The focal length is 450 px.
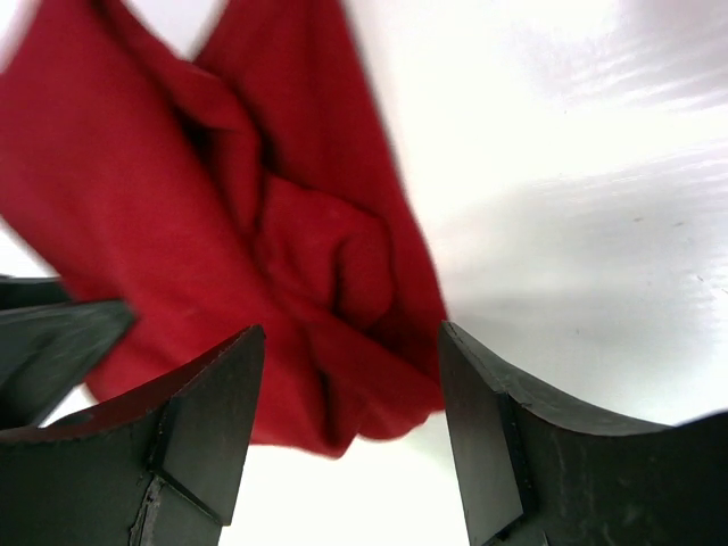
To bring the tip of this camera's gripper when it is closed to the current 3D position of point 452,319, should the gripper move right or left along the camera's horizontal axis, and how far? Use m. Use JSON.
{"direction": "right", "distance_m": 0.039}

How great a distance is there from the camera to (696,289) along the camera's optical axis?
0.13m

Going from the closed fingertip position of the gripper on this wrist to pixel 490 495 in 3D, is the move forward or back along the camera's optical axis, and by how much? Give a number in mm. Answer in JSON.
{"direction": "back", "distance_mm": 61}

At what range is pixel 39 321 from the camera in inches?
7.79

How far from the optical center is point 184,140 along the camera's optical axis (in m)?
0.16

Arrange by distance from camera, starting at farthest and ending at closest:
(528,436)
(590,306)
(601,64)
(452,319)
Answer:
(452,319)
(590,306)
(601,64)
(528,436)

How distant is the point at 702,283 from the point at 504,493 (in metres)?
0.10

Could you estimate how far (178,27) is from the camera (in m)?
0.20

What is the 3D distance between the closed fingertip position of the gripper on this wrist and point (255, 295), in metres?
0.04

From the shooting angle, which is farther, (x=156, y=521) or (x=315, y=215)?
(x=315, y=215)

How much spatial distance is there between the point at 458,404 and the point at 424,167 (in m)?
0.09

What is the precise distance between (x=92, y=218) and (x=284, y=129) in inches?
3.27

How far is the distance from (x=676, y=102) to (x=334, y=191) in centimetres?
10.8

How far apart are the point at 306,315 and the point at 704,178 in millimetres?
134

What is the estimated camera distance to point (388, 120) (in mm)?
161

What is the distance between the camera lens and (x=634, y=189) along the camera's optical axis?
13.0 cm

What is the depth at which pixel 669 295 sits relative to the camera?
135 millimetres

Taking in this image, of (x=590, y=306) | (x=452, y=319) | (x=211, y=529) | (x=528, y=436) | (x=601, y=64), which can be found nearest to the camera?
(x=528, y=436)

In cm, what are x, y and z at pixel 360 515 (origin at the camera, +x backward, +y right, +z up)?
(-25.2, -0.4, -13.5)

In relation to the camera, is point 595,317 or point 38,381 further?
point 38,381

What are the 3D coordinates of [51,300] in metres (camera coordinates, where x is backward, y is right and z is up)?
(-0.213, -0.150, -0.012)

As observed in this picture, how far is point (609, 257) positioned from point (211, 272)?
137mm

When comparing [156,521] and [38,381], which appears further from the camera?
[38,381]

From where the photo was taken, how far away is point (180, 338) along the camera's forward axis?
0.599 ft

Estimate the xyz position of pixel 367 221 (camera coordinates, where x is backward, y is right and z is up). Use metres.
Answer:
(-0.164, 0.001, 0.020)

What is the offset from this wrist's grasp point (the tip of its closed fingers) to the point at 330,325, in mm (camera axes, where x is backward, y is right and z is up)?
(-26, -9, 0)

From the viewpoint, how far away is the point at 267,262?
0.559ft
